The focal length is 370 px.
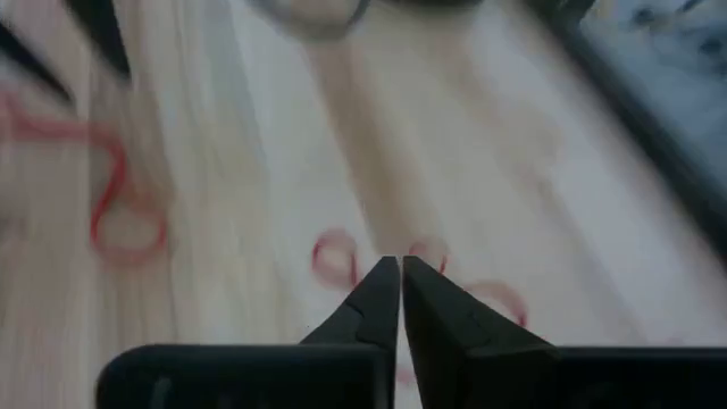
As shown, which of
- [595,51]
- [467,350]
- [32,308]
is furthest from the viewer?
[595,51]

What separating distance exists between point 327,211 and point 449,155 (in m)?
0.092

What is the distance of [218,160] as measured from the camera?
20.3cm

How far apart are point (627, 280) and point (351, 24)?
25.9 cm

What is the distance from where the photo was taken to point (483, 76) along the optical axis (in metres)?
0.287

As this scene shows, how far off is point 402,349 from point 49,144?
205mm

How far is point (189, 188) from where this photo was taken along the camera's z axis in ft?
0.628

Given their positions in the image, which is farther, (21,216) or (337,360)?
(21,216)

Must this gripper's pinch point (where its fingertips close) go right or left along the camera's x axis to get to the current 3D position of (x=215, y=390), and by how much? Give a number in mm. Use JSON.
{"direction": "left", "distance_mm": 26}

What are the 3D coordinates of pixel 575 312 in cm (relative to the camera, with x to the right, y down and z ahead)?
(11.5, 5.8, 20.0)

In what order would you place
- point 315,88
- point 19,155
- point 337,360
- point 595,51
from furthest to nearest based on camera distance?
1. point 595,51
2. point 315,88
3. point 19,155
4. point 337,360

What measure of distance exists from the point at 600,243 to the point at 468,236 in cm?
8.9

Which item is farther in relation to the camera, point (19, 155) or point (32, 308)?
point (19, 155)

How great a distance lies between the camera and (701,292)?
8.83 inches

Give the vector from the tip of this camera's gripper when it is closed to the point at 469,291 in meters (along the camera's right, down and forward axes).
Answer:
(0.045, 0.026, 0.085)

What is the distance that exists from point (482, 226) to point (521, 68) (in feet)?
0.537

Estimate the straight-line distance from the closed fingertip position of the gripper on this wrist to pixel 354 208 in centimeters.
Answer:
9.9

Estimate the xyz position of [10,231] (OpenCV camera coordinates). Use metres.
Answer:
(-0.159, 0.010, 0.164)

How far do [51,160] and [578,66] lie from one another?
1.241ft

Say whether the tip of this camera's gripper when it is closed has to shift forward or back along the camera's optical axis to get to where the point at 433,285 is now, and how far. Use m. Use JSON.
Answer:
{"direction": "back", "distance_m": 0.025}

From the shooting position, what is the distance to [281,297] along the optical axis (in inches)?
6.83

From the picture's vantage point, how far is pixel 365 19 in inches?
11.51

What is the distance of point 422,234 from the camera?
205mm

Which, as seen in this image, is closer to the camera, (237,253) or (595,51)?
(237,253)

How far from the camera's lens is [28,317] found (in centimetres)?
14.9

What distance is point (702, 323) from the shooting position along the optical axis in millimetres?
214

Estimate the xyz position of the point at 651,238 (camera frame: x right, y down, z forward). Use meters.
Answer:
(0.187, 0.020, 0.238)
